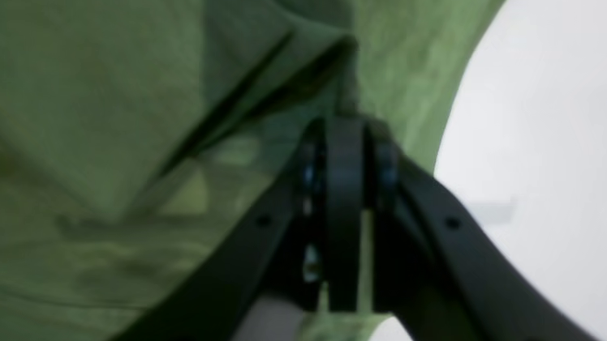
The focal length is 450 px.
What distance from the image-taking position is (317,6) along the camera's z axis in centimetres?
14.3

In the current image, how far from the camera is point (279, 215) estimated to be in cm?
8.7

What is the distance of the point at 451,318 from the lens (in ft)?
0.221

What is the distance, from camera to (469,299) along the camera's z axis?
2.44 inches

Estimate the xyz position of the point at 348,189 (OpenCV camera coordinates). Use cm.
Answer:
(0.9, 0.4, 8.9)

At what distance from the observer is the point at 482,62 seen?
15.9 centimetres

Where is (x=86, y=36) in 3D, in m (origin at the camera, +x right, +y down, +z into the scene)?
(-0.065, -0.041, 0.147)

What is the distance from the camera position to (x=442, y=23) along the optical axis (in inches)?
5.88

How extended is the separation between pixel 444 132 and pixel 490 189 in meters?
0.038

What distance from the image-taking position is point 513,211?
19.2cm

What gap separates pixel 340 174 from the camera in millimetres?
90

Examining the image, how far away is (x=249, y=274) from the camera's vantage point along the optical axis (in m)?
0.071

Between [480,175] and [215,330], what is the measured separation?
0.497ft

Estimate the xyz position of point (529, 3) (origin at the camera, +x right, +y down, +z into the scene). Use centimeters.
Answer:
(8.0, -5.9, 15.0)
